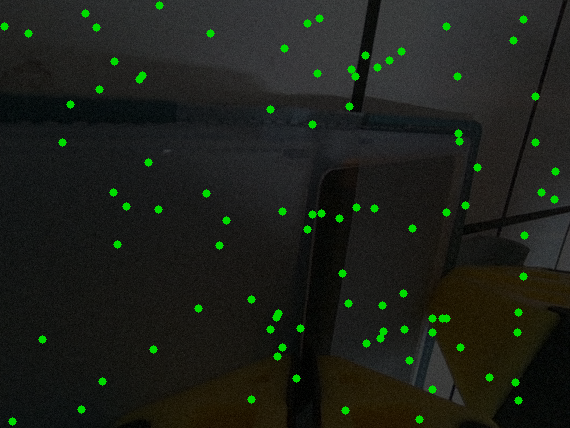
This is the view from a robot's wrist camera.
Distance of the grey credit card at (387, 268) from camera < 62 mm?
no
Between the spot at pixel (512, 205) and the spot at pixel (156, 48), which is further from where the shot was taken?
spot at pixel (512, 205)
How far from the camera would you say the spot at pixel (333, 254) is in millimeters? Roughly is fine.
84
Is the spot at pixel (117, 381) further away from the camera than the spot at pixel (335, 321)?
no
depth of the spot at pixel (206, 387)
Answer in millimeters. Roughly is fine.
74
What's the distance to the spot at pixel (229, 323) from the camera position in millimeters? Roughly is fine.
73
